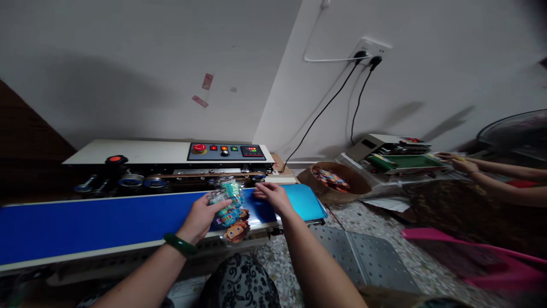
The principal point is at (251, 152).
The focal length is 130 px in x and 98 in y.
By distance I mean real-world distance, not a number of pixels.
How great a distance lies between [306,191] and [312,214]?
10.6 cm

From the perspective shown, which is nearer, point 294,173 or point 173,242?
point 173,242

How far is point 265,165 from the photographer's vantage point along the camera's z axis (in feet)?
1.602

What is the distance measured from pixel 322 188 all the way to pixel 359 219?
17.68 inches

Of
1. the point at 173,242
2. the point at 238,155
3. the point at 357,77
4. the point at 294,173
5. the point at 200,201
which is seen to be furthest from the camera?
the point at 294,173

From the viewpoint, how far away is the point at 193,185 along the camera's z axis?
16.12 inches

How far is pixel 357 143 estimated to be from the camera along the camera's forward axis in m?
1.033

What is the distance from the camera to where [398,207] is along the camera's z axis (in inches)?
36.18

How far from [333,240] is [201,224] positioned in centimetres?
75.4

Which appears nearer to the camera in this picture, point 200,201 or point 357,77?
point 200,201

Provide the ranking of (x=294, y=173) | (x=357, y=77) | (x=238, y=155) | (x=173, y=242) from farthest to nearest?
1. (x=294, y=173)
2. (x=357, y=77)
3. (x=238, y=155)
4. (x=173, y=242)

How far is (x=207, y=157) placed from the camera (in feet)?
1.391

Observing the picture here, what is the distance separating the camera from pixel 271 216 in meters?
0.434

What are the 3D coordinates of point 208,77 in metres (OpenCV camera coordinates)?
(-0.114, -0.267, 0.359)

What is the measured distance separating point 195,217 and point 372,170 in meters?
1.167

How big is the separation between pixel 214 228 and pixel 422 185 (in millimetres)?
1467

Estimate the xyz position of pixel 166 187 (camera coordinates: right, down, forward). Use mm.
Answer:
(-250, 136, 400)

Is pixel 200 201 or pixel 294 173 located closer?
pixel 200 201

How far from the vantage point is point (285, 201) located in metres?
0.346

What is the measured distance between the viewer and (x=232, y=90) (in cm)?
40.3

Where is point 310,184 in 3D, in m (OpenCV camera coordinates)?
(0.427, 0.296, 0.966)

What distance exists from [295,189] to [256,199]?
0.569 feet

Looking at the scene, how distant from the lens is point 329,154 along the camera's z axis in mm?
1120
